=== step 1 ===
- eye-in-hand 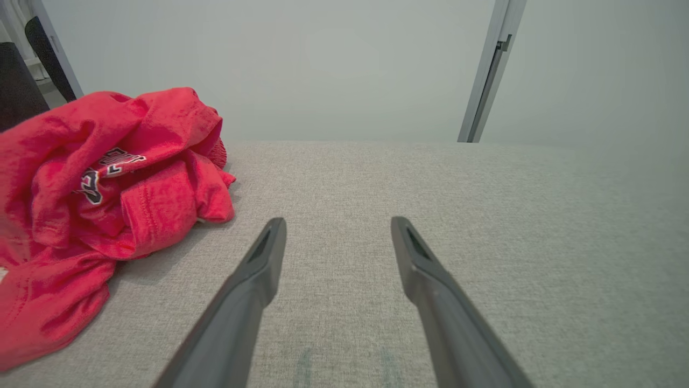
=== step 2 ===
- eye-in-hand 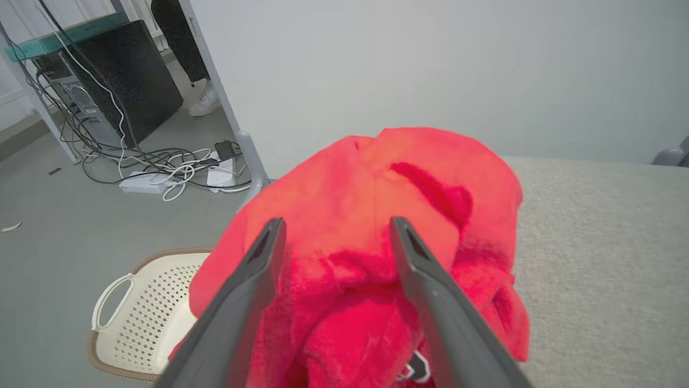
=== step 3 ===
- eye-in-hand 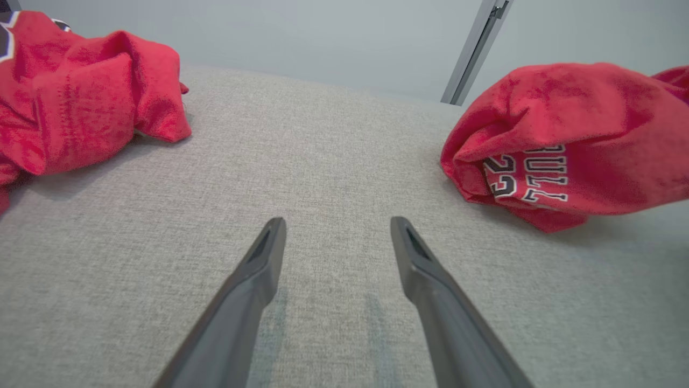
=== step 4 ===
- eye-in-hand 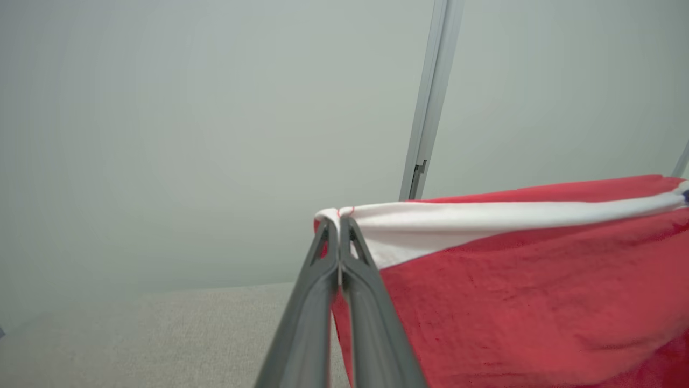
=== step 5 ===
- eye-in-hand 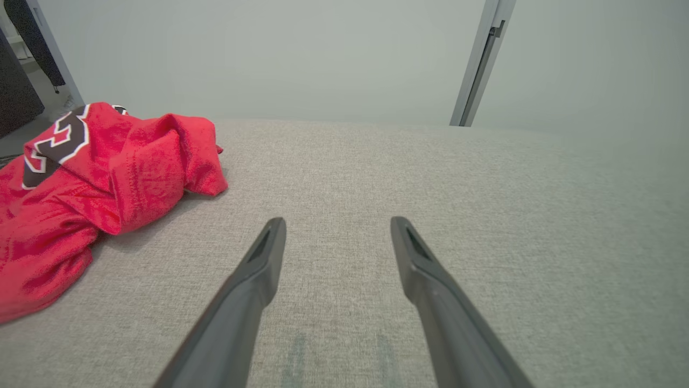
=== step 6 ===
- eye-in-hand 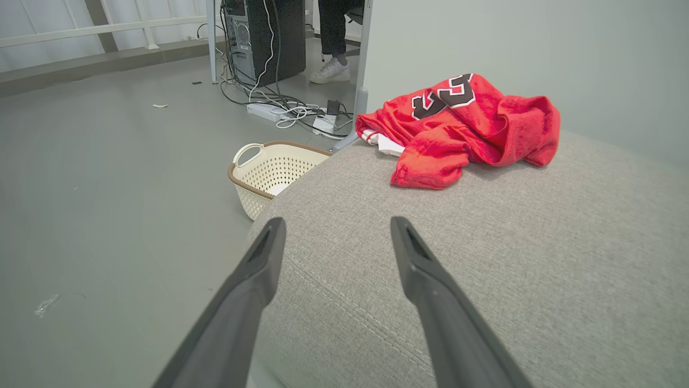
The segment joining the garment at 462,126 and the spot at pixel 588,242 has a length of 15.9 centimeters.
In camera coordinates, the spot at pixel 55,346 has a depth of 44.3 centimeters.
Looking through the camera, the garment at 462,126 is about 29.8 centimeters away.
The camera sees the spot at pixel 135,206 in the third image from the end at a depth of 47.2 centimeters.
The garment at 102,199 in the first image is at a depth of 17.7 centimeters.
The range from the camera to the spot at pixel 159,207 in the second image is 86.0 centimeters.
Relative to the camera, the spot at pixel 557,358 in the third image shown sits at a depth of 13.2 centimeters.
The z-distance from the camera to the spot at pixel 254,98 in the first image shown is 60.2 centimeters.
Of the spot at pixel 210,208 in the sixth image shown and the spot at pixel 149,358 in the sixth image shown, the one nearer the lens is the spot at pixel 149,358 in the sixth image shown.
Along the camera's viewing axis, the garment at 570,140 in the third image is 14.8 centimeters out.
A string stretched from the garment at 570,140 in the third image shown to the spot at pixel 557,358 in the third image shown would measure 11.9 centimeters.
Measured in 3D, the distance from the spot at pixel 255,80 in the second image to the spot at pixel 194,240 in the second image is 46.7 centimeters.
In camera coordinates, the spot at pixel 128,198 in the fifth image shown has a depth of 18.1 centimeters.
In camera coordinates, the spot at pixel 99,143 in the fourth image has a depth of 42.0 centimeters.
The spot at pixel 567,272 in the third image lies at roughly 17.0 centimeters from the camera.
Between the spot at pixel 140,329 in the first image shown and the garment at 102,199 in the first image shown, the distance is 9.1 centimeters.
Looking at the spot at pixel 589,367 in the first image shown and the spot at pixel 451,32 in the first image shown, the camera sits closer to the spot at pixel 589,367 in the first image shown.
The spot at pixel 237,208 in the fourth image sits 52.5 centimeters from the camera.
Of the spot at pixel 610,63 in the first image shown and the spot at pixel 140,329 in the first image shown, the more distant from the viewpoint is the spot at pixel 610,63 in the first image shown.
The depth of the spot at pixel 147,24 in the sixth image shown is 144.4 centimeters.
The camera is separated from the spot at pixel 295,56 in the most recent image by 165.5 centimeters.
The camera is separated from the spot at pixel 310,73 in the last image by 175.1 centimeters.
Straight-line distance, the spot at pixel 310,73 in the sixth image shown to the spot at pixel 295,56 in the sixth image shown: 14.4 centimeters.
